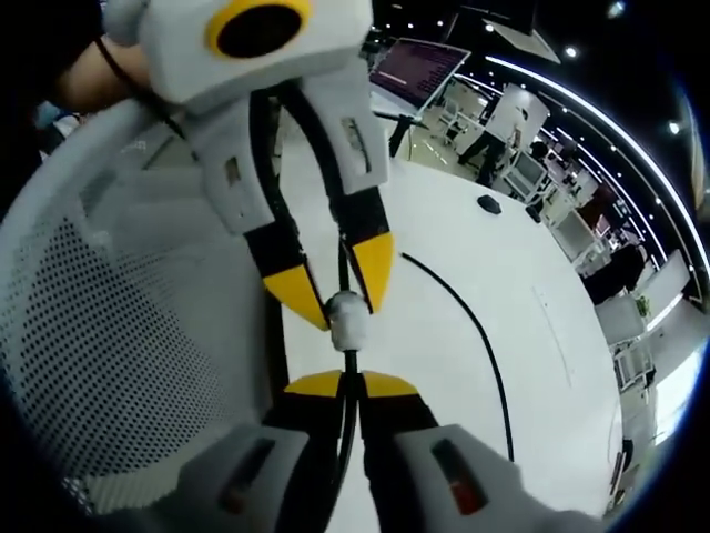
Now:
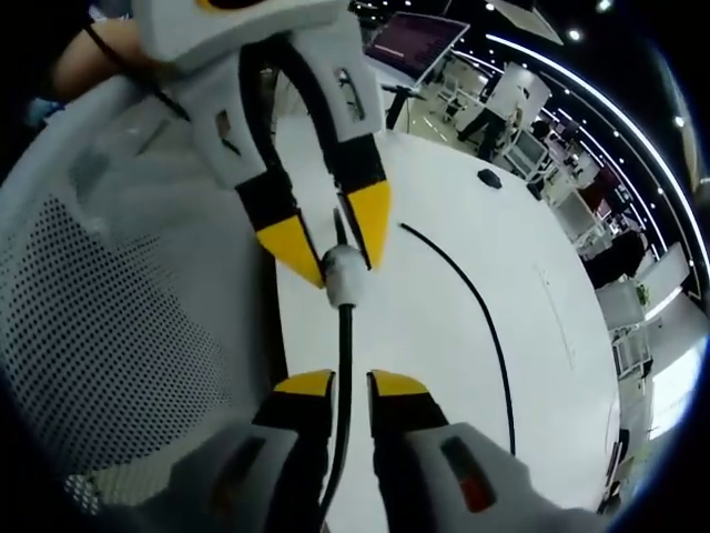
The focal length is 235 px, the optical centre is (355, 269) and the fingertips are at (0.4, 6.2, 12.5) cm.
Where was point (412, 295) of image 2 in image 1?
[412, 325]
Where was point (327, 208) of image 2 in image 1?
[330, 246]
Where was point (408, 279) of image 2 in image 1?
[409, 308]
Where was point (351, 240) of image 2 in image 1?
[354, 285]
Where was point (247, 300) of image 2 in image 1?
[252, 324]
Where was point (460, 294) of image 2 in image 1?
[460, 322]
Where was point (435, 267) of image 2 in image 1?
[435, 296]
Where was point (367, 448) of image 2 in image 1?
[359, 450]
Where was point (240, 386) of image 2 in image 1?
[241, 404]
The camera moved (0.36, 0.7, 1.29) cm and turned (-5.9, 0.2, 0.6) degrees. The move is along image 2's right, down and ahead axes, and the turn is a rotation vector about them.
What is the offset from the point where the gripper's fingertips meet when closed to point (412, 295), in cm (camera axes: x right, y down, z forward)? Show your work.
In image 1: (412, 325)
Lens distortion: small
Without the rotation = (412, 325) rotated by (5.9, -0.2, -0.6) degrees = (411, 299)
Parallax in y = 299 - 295 = 4 px, too small to triangulate
Estimated depth ≈ 28.7 cm
Right of the camera ≈ 7.1 cm
Down from the camera ≈ 3.3 cm
From the fingertips = (right, down, depth) - fingertips = (7.1, 3.3, 28.7) - (0.4, 6.2, 12.5) = (6.7, -2.9, 16.2) cm
Between the fingers? no
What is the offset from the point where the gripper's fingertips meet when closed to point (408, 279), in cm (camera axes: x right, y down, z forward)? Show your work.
In image 1: (409, 308)
Lens distortion: small
Without the rotation = (409, 308) rotated by (5.9, -0.2, -0.6) degrees = (408, 283)
Parallax in y = 283 - 279 = 4 px, too small to triangulate
Estimated depth ≈ 29.9 cm
Right of the camera ≈ 6.9 cm
Down from the camera ≈ 1.2 cm
From the fingertips = (right, down, depth) - fingertips = (6.9, 1.2, 29.9) - (0.4, 6.2, 12.5) = (6.5, -5.0, 17.4) cm
Between the fingers? no
